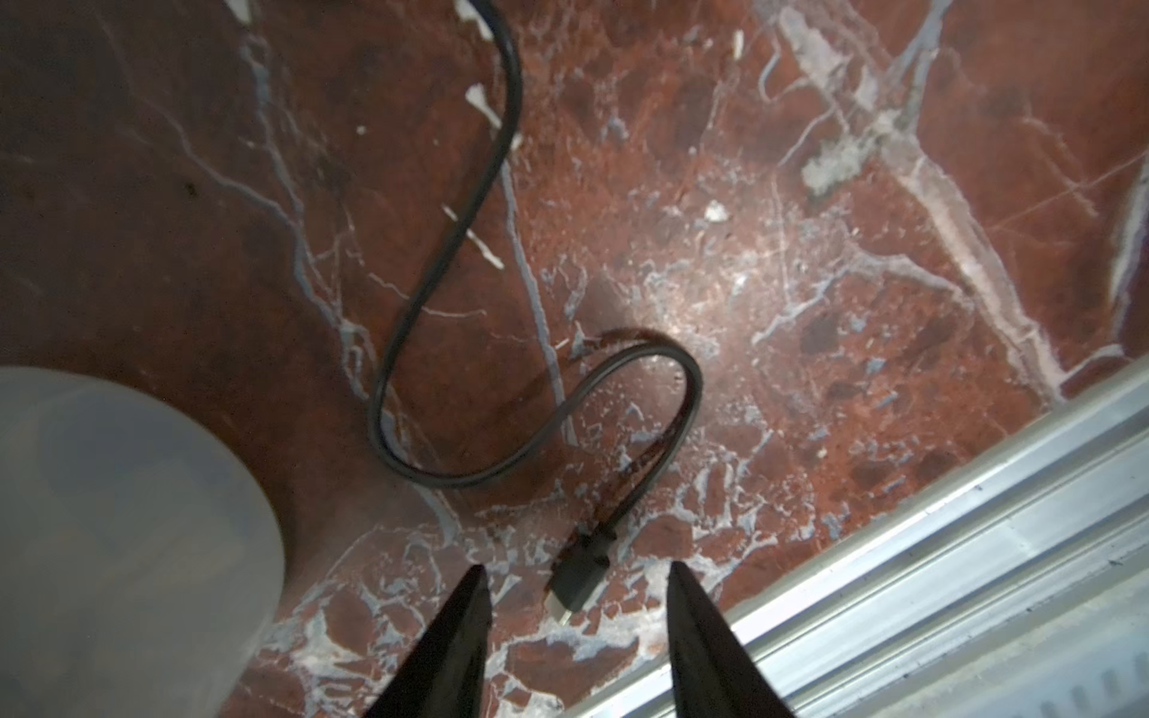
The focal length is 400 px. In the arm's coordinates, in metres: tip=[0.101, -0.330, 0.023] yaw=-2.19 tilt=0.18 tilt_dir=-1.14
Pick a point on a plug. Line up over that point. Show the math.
Plug: at (584, 564)
Spot straight below the gripper: (568, 550)
Gap right in the picture ~ 0.004 m
Gap up in the picture ~ -0.002 m
Picture right, in the arm's axes = (cos(yaw), sin(yaw)) = (cos(-2.19), sin(-2.19)) = (-0.580, -0.814)
Picture up, in the arm's axes = (-sin(yaw), cos(yaw)) = (0.814, -0.580)
Move = gap right * picture right + gap up * picture up = 0.004 * (-0.580, -0.814) + (-0.002) * (0.814, -0.580) = (-0.004, -0.002) m
Target = tip + move = (0.101, -0.330) + (-0.004, -0.002) = (0.097, -0.332) m
Distance to move = sqrt((-0.004)**2 + (-0.002)**2) = 0.004 m
Lined up already (within 0.02 m)? 0.004 < 0.02, so yes
